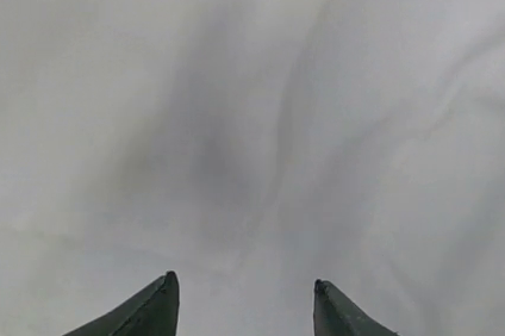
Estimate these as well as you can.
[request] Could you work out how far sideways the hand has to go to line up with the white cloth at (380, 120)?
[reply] 6.3 cm to the right
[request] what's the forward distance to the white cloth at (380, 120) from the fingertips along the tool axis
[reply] 11.1 cm
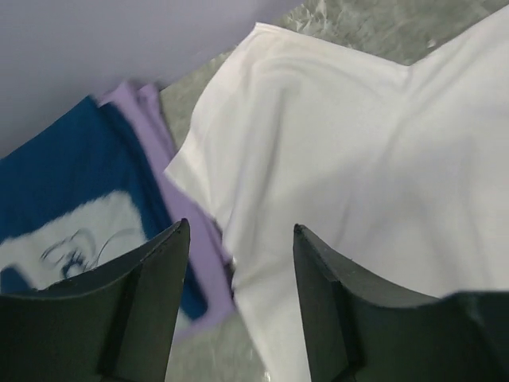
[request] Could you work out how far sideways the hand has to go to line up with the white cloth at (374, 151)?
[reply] 10.8 cm to the right
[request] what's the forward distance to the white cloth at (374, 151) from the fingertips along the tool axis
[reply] 11.6 cm
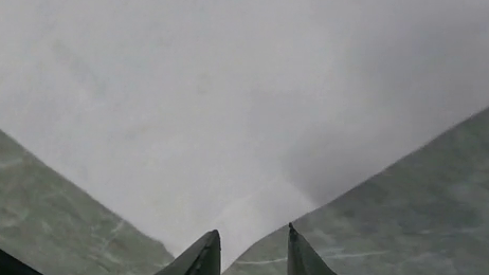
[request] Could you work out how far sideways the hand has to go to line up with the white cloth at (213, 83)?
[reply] 1.7 cm to the left
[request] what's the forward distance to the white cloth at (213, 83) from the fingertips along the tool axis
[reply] 5.8 cm
